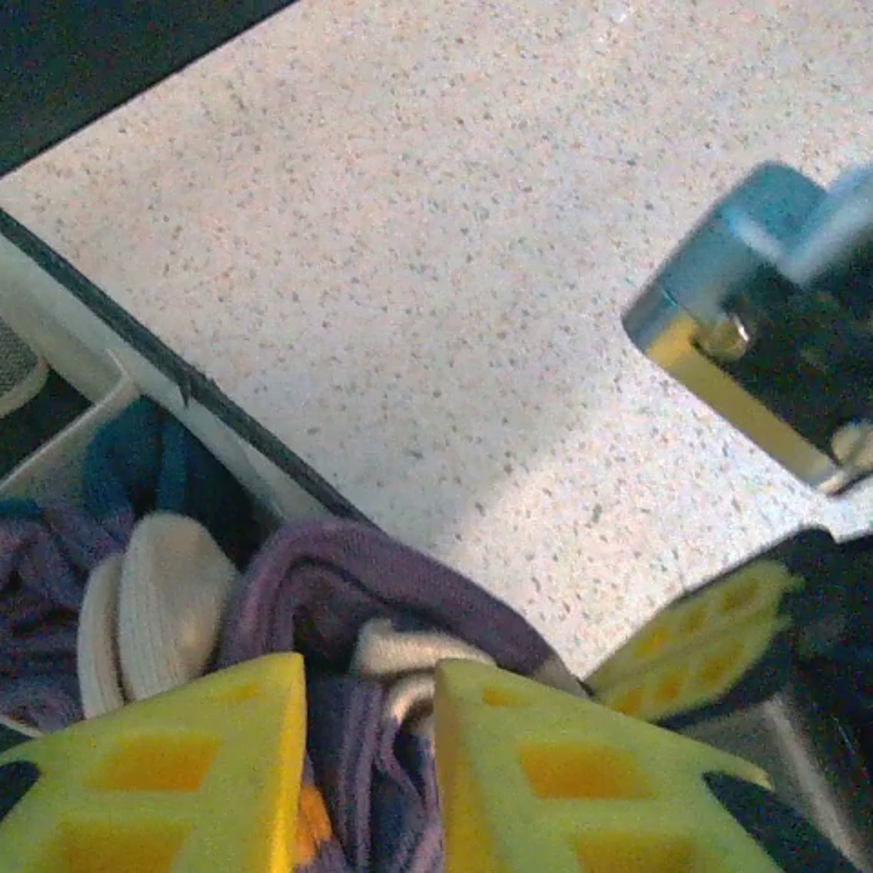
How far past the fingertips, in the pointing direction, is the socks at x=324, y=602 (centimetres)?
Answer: Roughly 5.1 centimetres
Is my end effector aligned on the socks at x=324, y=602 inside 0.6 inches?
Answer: No
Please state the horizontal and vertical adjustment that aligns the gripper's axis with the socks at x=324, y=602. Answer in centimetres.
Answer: 0.9 centimetres left; 2.8 centimetres down
